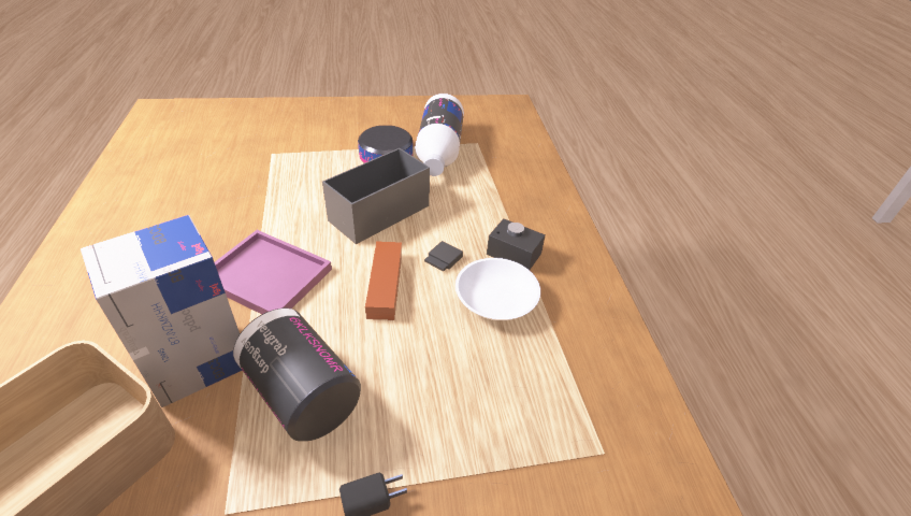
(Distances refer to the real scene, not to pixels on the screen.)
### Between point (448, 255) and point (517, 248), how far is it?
0.086 m

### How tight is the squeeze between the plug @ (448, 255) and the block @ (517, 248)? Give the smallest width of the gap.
0.031 m

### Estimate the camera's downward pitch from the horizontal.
43°

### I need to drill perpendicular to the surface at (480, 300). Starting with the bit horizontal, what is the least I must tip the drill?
88°

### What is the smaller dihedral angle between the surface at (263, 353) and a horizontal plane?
32°

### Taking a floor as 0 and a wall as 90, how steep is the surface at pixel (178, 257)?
0°

